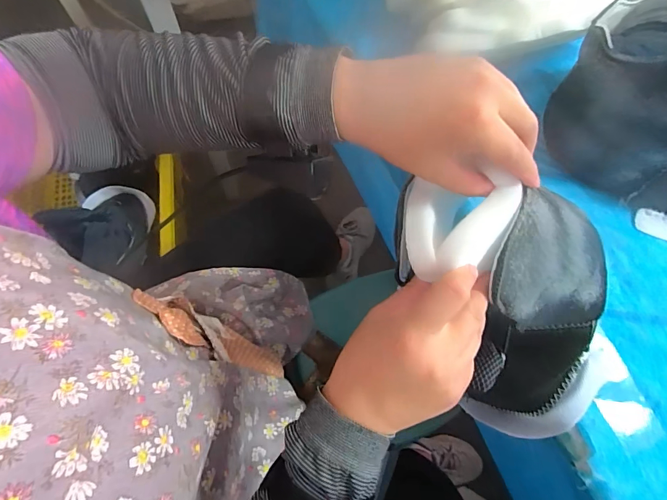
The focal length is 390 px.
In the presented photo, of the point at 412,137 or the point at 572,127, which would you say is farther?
the point at 572,127

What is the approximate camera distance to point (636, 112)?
367 mm

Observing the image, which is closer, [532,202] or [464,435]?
[532,202]

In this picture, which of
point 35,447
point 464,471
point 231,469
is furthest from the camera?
point 464,471

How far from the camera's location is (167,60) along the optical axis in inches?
11.29

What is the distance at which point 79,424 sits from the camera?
21.8 cm

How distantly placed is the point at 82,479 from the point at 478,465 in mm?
1015

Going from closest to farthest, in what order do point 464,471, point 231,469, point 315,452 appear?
1. point 315,452
2. point 231,469
3. point 464,471

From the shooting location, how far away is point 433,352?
238mm

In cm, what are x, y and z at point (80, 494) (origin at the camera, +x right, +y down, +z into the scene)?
(-13.3, 12.9, 20.8)

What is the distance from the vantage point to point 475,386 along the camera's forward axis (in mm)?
275

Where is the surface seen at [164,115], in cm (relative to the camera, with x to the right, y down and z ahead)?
(-12.9, -10.3, 30.2)

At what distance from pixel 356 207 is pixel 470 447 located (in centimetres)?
72.7

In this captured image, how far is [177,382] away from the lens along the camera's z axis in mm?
311

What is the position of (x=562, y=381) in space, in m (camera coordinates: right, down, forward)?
(0.206, 0.119, 0.356)

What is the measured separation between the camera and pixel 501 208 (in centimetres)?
27.1

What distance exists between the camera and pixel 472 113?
22.5cm

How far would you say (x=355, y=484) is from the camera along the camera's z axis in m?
0.26

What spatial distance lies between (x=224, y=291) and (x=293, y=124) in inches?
13.79

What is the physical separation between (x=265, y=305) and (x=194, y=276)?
4.78 inches

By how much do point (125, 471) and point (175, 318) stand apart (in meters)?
0.18

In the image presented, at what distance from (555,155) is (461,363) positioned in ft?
0.98
